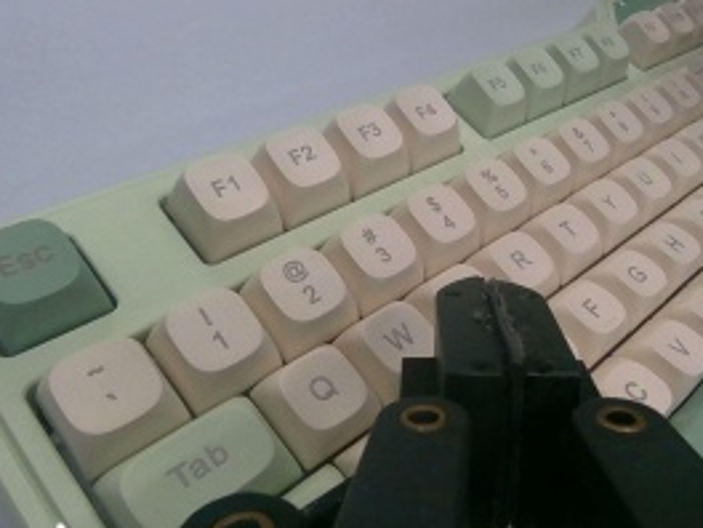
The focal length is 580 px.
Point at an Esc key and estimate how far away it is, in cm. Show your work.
Pixel: (27, 278)
Edge pixels: (5, 230), (57, 335)
Size in pixels = √((57 - 5)² + (335 - 230)²) = 117 px
True size ≈ 1.9 cm
Depth = focal length · true size / size in pixels = 580 · 1.9 / 117 = 9.4 cm
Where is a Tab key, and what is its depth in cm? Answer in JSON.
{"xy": [201, 470], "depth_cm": 8.8}
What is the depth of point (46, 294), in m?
0.09
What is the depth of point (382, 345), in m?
0.11
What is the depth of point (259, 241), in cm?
12.0
